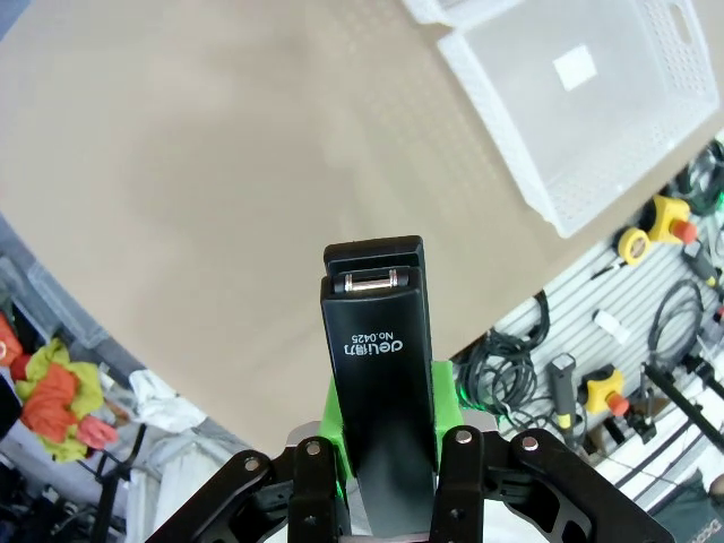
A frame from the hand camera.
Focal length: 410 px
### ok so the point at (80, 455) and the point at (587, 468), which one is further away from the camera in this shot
the point at (80, 455)

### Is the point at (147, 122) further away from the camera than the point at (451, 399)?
yes

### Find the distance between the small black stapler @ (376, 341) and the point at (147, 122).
12.5 inches

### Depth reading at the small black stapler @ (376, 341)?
4.2 inches

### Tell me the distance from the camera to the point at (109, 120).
11.8 inches

